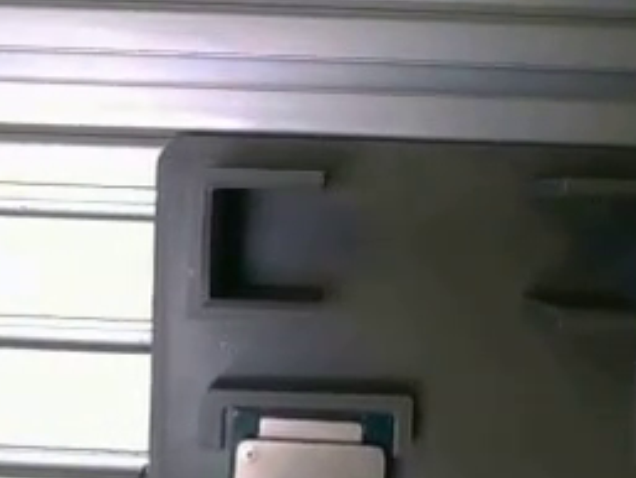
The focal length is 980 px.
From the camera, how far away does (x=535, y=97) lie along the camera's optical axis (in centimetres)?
29.0

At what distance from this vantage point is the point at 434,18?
28.9cm

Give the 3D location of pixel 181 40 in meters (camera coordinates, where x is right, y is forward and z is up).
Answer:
(-0.040, 0.288, 0.059)

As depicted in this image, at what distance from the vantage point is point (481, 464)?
0.289 meters

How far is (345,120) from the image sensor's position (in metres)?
0.289

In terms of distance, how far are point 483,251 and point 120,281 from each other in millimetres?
108

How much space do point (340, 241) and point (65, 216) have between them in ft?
0.269

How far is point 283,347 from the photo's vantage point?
0.936 ft

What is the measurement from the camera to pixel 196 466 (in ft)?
0.935

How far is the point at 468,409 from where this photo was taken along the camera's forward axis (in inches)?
11.35

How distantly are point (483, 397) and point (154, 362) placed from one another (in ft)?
0.317

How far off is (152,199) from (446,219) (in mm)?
87

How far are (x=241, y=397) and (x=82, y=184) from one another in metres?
0.079

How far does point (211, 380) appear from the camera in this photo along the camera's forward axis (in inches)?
11.22

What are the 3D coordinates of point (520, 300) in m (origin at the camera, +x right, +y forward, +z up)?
(0.059, 0.287, -0.018)

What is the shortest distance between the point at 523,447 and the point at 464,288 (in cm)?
5.0

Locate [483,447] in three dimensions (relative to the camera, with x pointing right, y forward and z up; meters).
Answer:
(0.048, 0.289, -0.061)

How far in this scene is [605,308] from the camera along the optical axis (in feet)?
0.872
